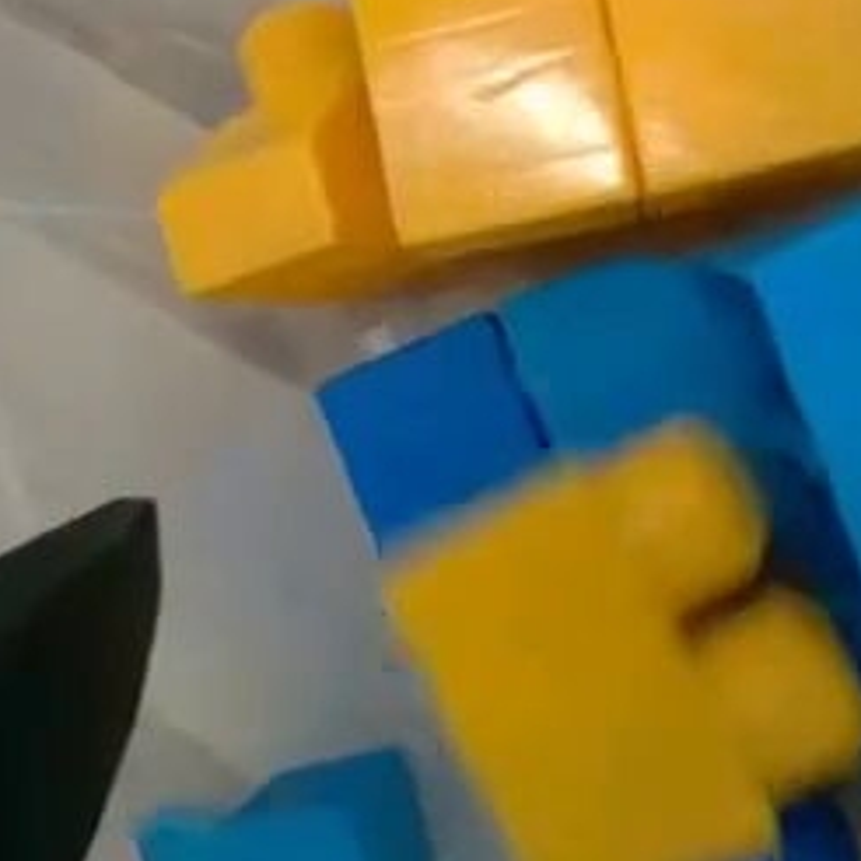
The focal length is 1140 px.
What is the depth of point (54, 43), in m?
0.279
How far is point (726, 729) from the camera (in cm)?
17.2
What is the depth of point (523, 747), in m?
0.171
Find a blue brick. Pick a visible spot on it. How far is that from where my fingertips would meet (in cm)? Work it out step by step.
Where the fingertips would meet: at (549, 548), depth ≈ 10.9 cm
Blue brick: at (432, 432), depth ≈ 21.6 cm
Forward = object depth − fingertip depth = 21.6 − 10.9 = 10.7 cm
Right of the fingertips ≈ -1.2 cm
Down from the fingertips ≈ -0.4 cm
Total distance = √(forward² + right² + down²) = √(10.7² + (-1.2)² + (-0.4)²) = 10.8 cm
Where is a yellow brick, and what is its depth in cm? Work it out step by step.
Location: (512, 173)
Opposite edges: (368, 61), (601, 11)
Size in the image = √((601 − 368)² + (61 − 11)²) = 238 px
Real size ≈ 3.6 cm
Depth = focal length × real size ÷ size in the image = 1140 × 3.6 ÷ 238 = 17.2 cm
